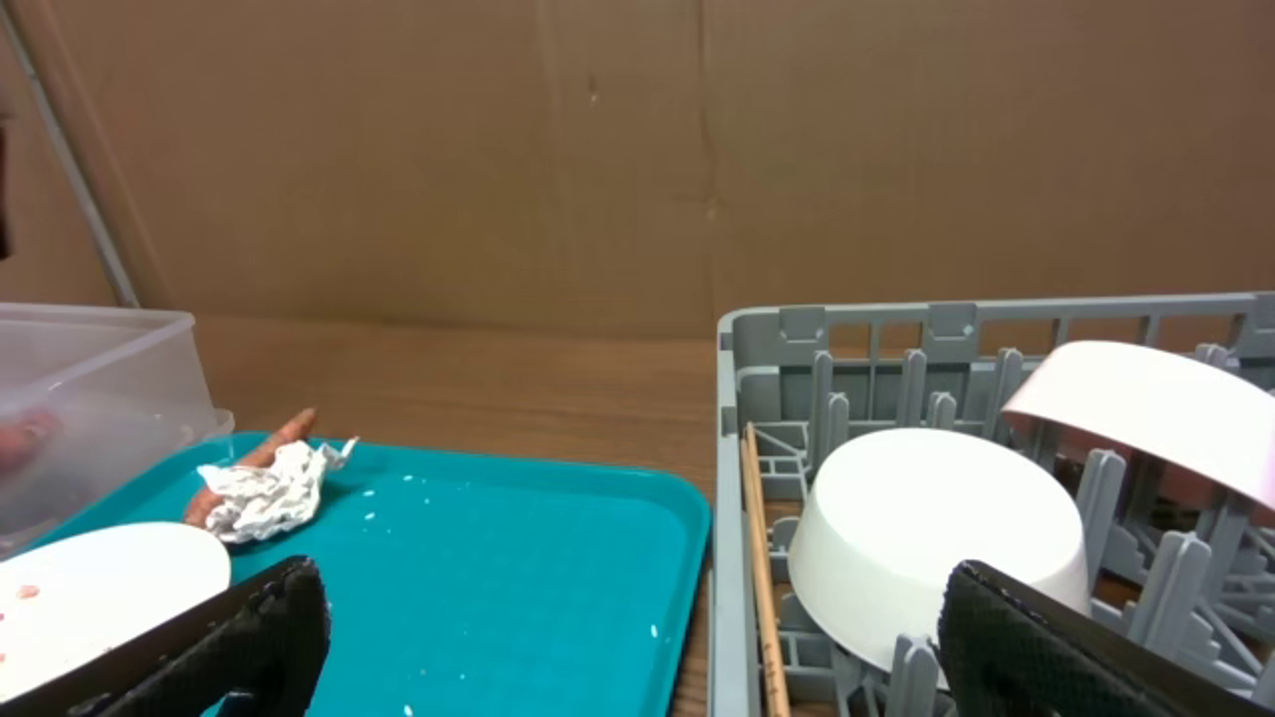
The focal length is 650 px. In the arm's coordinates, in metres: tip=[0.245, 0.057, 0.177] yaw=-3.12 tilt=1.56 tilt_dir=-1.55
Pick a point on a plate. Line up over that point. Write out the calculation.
Plate: at (112, 580)
Where the gripper would land: below the picture
Gap right in the picture ≈ -0.316 m
Gap up in the picture ≈ 0.208 m
Picture right, in the arm's axes = (cos(yaw), sin(yaw)) = (cos(-3.12), sin(-3.12)) = (-1.000, -0.022)
Picture up, in the arm's axes = (-sin(yaw), cos(yaw)) = (0.022, -1.000)
Move = gap right * picture right + gap up * picture up = -0.316 * (-1.000, -0.022) + 0.208 * (0.022, -1.000) = (0.321, -0.201) m
Goal = tip + move = (0.245, 0.057) + (0.321, -0.201) = (0.566, -0.144) m
Length of the move = sqrt(0.321^2 + (-0.201)^2) = 0.379 m
Lined up before the move (within 0.02 m)? 0.379 >= 0.02, so no
